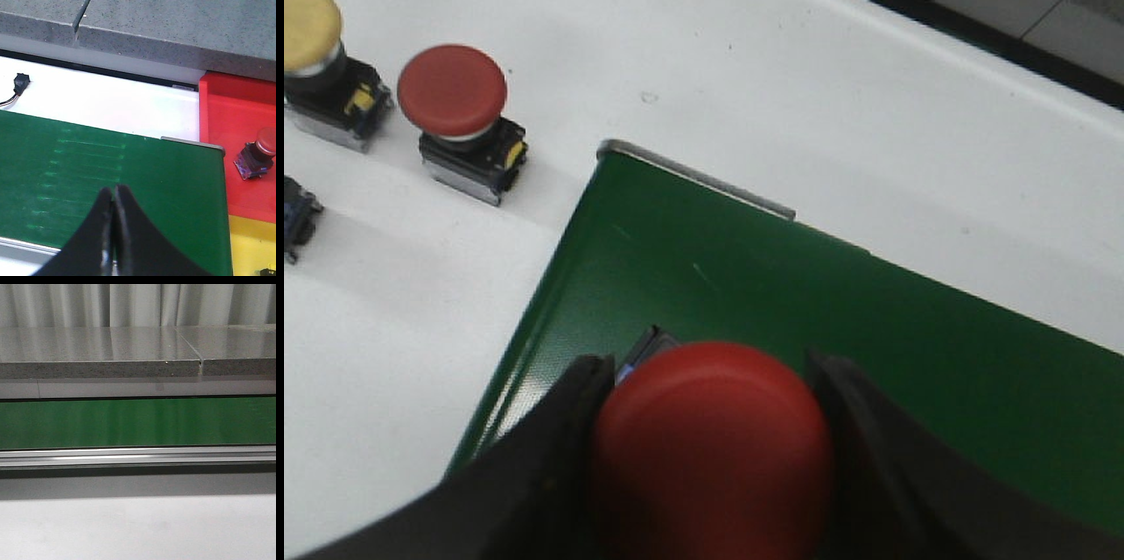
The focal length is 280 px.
closest to fingertips? the yellow tray located at 250,241 / the red tray located at 229,115 the yellow tray
